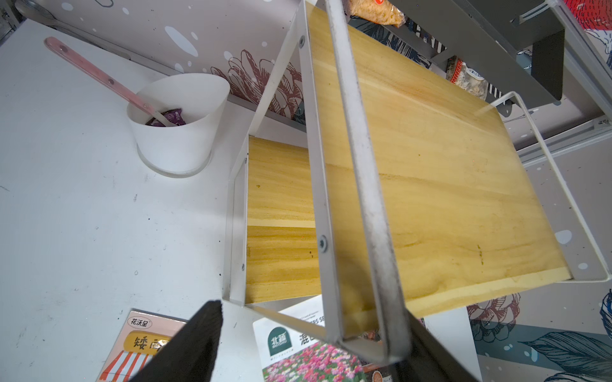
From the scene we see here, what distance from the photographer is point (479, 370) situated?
58.2 cm

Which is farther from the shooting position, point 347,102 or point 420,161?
point 420,161

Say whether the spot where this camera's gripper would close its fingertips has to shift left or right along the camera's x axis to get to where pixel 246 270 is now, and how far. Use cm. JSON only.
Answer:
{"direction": "left", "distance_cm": 6.2}

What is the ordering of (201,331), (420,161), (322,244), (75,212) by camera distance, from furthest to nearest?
(75,212) > (420,161) > (322,244) > (201,331)

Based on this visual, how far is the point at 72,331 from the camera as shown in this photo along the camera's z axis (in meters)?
0.272

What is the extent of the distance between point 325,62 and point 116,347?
1.335 ft

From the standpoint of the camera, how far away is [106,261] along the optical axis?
30.9cm

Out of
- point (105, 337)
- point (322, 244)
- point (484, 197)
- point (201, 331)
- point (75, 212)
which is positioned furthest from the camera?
point (75, 212)

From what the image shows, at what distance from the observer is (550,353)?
0.531 meters

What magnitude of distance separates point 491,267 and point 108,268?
1.465 feet

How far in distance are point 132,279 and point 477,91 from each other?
553 mm

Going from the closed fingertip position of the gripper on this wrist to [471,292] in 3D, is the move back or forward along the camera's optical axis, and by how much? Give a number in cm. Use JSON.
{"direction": "forward", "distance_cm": 4.2}

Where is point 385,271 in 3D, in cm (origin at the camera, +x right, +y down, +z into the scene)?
(2.7, 2.6, 7.0)

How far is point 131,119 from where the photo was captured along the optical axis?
0.283 m

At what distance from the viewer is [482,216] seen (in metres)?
0.176

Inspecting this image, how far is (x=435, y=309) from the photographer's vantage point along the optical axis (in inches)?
4.68

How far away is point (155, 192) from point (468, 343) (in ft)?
2.773

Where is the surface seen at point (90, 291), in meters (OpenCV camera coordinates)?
(-0.289, 0.133, 0.291)

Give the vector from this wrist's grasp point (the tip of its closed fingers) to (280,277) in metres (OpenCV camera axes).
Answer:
(-0.026, 0.049, 0.156)

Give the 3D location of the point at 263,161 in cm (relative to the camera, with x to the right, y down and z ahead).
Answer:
(-5.4, -3.3, 29.5)

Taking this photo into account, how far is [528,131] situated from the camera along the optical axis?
0.624 metres

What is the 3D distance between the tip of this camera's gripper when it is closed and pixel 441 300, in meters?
0.085

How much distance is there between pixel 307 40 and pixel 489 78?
298mm

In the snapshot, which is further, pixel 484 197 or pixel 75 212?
pixel 75 212

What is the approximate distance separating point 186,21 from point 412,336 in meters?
0.545

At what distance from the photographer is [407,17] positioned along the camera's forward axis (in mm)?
232
